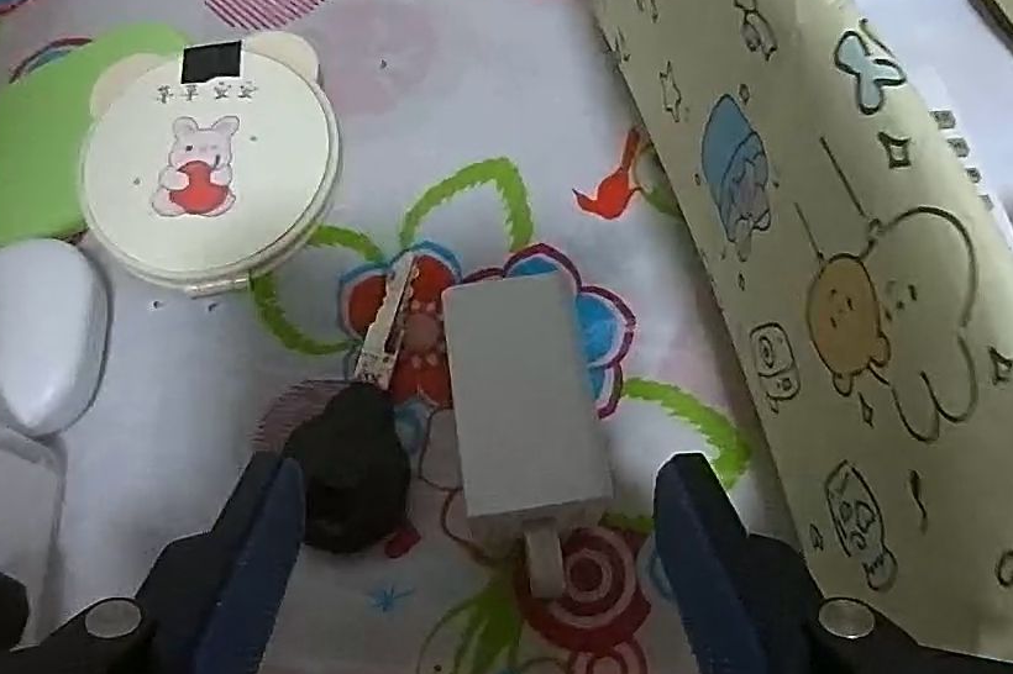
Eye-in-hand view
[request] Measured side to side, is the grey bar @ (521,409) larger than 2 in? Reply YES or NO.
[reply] NO.
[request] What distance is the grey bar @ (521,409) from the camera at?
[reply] 137 mm.
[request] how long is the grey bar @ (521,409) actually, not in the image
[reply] 47 mm.
